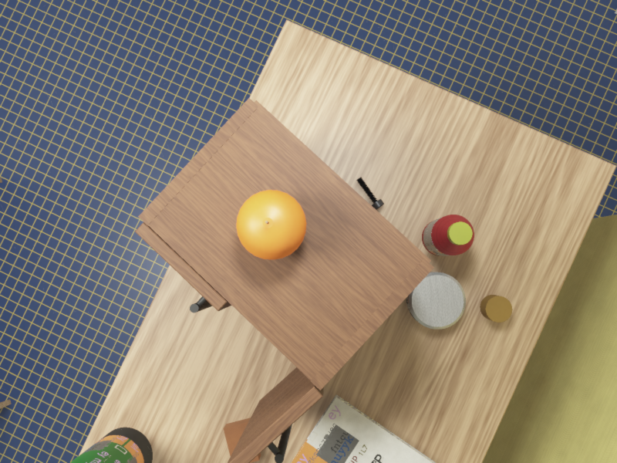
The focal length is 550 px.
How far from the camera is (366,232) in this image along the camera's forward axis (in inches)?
23.10

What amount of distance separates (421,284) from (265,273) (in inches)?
12.52

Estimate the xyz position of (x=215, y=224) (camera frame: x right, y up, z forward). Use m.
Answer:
(-0.100, 0.008, 0.594)

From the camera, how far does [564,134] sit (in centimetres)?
162.3

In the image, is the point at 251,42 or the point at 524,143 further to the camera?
the point at 251,42

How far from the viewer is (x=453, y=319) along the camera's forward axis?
0.817 metres

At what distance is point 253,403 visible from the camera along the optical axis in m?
0.858

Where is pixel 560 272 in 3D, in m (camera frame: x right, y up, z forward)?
(0.388, -0.062, 0.848)

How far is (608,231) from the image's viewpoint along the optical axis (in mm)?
1119

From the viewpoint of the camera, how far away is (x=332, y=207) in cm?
59.0

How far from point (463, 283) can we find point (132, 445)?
0.555 meters

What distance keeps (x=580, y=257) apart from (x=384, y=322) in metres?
0.588

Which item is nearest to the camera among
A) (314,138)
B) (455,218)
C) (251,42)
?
(455,218)

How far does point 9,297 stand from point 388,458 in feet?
4.380

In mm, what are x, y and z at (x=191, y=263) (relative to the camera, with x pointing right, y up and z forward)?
(-126, -35, 593)

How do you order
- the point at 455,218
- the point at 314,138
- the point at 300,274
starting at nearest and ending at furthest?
the point at 300,274
the point at 455,218
the point at 314,138

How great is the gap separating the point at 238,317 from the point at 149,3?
48.95 inches

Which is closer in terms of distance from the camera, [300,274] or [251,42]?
[300,274]

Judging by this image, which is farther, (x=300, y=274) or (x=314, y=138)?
(x=314, y=138)

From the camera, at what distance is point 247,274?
1.936 ft

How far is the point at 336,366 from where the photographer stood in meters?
0.580

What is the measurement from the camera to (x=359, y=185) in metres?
0.868

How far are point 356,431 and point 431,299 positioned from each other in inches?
9.10
